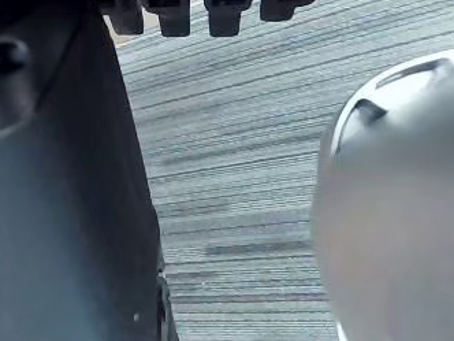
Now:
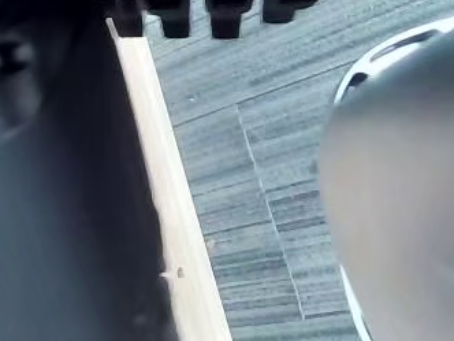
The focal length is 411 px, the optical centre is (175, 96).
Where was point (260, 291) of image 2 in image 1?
out of view
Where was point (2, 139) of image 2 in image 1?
on the gripper
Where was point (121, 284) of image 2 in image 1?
on the gripper
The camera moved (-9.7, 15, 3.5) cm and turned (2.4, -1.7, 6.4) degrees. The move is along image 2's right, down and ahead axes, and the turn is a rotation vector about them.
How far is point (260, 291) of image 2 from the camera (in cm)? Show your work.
Same point in image 1: out of view, so can't triangulate
Depth ≈ 59.9 cm
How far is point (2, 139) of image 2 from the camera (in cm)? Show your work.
Same point in image 1: it moves with the camera, so can't triangulate
Depth ≈ 4.7 cm
